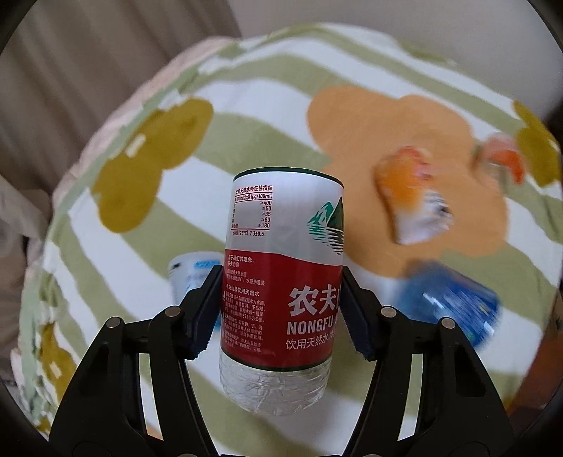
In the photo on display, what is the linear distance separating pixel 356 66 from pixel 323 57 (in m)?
0.052

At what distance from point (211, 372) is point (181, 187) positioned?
0.205 meters

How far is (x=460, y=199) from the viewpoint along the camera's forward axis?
0.177 metres

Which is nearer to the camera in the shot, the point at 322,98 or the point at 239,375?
the point at 239,375

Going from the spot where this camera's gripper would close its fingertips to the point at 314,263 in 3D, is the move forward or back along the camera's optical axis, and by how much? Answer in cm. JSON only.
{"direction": "back", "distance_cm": 4.6}

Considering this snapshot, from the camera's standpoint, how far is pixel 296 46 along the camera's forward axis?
0.265m

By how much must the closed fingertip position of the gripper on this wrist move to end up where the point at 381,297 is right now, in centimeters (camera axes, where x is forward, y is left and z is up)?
(3.9, -9.0, -3.5)

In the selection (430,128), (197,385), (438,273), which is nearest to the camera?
(438,273)

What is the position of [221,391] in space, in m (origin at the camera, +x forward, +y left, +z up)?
(0.160, 0.060, -0.172)

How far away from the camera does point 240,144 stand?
23.0 centimetres

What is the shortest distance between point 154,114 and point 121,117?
21.0cm

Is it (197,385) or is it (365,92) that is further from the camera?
(365,92)

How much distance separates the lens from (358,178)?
20.8cm

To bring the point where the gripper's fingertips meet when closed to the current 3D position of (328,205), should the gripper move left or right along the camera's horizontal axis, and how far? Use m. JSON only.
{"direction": "right", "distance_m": 0.021}

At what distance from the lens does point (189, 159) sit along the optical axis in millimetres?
237

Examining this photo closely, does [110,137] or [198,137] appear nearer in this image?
[198,137]

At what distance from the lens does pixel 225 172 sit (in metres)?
0.225

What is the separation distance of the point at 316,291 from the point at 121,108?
704mm

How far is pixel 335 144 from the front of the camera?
22.2 centimetres

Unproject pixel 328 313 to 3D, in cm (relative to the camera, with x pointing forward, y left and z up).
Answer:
(8.7, -2.0, -4.1)

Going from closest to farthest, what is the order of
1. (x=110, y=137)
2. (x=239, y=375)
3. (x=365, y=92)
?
(x=239, y=375) → (x=365, y=92) → (x=110, y=137)

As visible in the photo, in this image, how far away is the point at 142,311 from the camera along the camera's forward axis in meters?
0.199

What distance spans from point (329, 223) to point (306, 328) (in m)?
0.045

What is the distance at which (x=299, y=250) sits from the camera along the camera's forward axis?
0.266 feet

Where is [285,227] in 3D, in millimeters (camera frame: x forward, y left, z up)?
(81, -2, -3)

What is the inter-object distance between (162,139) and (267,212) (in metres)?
0.264

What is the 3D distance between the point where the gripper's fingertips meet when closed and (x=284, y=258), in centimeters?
5.5
